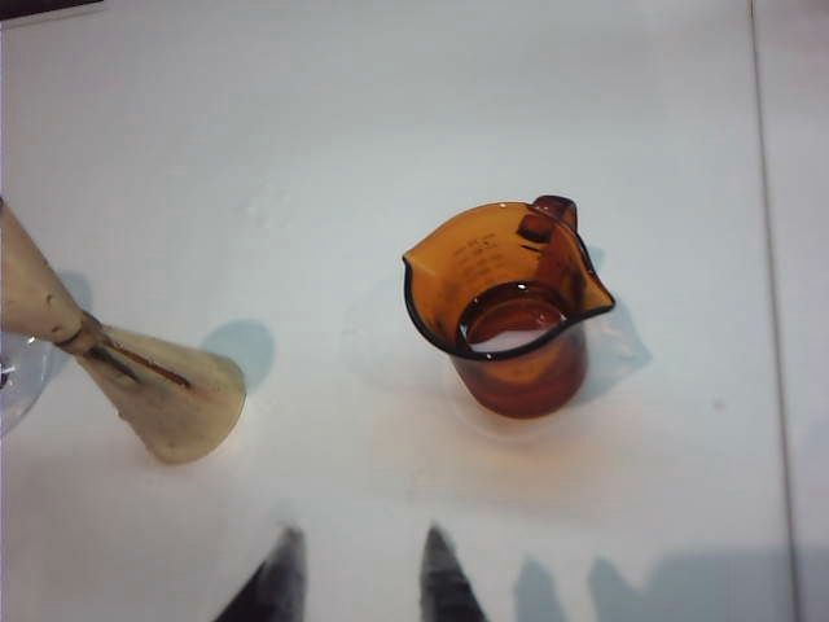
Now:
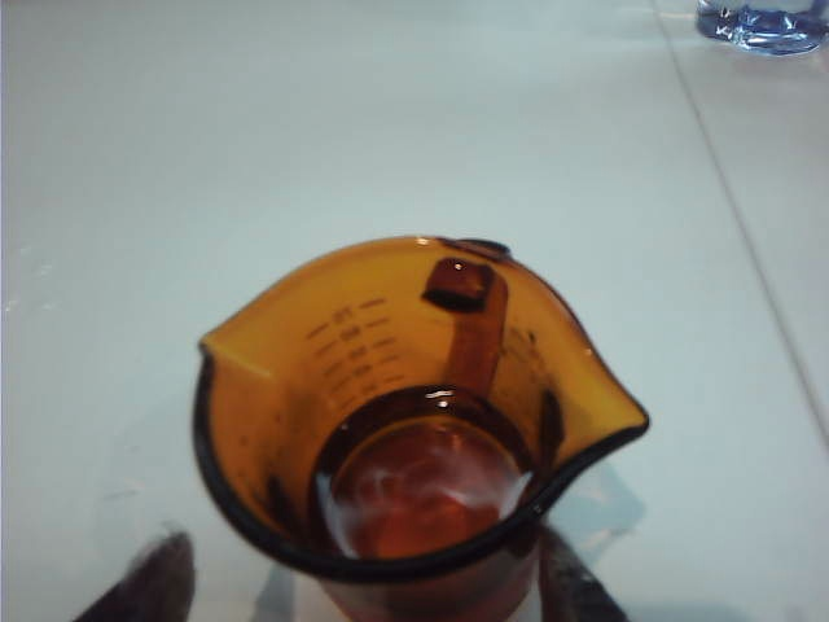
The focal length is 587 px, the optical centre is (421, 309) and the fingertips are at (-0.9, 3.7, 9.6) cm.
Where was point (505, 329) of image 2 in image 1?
[560, 253]
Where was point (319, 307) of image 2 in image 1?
[460, 239]
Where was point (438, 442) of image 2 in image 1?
[529, 312]
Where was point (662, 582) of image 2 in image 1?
[652, 395]
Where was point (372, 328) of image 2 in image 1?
[489, 249]
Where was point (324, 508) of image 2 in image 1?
[463, 344]
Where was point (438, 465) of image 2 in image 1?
[527, 323]
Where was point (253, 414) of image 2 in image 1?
[428, 292]
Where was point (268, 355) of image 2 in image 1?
[435, 264]
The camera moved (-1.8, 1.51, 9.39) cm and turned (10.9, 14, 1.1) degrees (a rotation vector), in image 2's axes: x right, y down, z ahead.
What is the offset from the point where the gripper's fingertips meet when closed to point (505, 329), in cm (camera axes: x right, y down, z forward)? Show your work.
Same point in image 1: (560, 253)
Lens distortion: small
With the camera's turn undone = (560, 253) rotated by (-10.9, -14, -1.1) degrees = (414, 364)
Disparity in x = 414 − 505 = -91 px
Pixels from centre = 414 − 421 = -7 px
Depth = (focal length × move right − pixels from centre × move ahead) ÷ disparity = (587 × (-1.8) − (-7) × 9.39) ÷ (-91) = (-1056.6 − (-65.73)) ÷ (-91) = -990.87 ÷ (-91) = 10.9 cm
Right of the camera = (x − centre x) × depth ÷ focal length = (505 − 421) × 10.9 ÷ 587 = 1.6 cm
Down from the camera = (y − centre y) × depth ÷ focal length = (329 − 309) × 10.9 ÷ 587 = 0.4 cm
Offset = (right, down, depth) − fingertips = (1.6, 0.4, 10.9) − (-0.9, 3.7, 9.6) = (2.5, -3.3, 1.3) cm
Is that point where the fingertips would close? no
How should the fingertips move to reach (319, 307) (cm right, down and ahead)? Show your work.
Same point in image 1: (460, 239)
Lens distortion: small
With the camera's turn undone = (460, 239) rotated by (-10.9, -14, -1.1) degrees = (315, 352)
Disparity in y = 352 − 307 = 45 px
Pixels from centre = 352 − 309 = 43 px
Depth = (focal length × move down − pixels from centre × move ahead) ÷ disparity = (587 × 1.51 − 43 × 9.39) ÷ 45 = (886.37 − 403.77) ÷ 45 = 482.6 ÷ 45 = 10.7 cm
Right of the camera = (x − centre x) × depth ÷ focal length = (319 − 421) × 10.7 ÷ 587 = -1.9 cm
Down from the camera = (y − centre y) × depth ÷ focal length = (307 − 309) × 10.7 ÷ 587 = 0.0 cm
Offset = (right, down, depth) − fingertips = (-1.9, 0.0, 10.7) − (-0.9, 3.7, 9.6) = (-1.0, -3.7, 1.1) cm
Is that point where the fingertips would close? no
